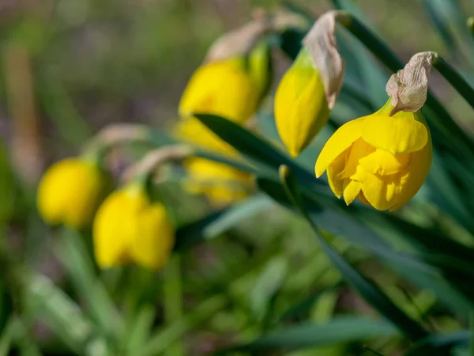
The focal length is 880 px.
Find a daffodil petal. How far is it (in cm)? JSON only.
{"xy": [415, 175], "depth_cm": 27.2}
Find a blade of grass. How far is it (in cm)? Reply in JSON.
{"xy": [351, 271], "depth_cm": 31.7}
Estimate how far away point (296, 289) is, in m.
0.470
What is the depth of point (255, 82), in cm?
36.6
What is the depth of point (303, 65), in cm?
31.2
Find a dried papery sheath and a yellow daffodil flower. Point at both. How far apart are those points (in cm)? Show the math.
Dried papery sheath: at (326, 54), depth ≈ 30.5 cm
Yellow daffodil flower: at (310, 88), depth ≈ 31.0 cm
Difference in the image plane ≈ 1.2 cm
Depth difference = 31.0 - 30.5 = 0.5 cm
Distance = sqrt(difference in the image plane^2 + depth difference^2) = sqrt(1.2^2 + 0.5^2) = 1.3 cm
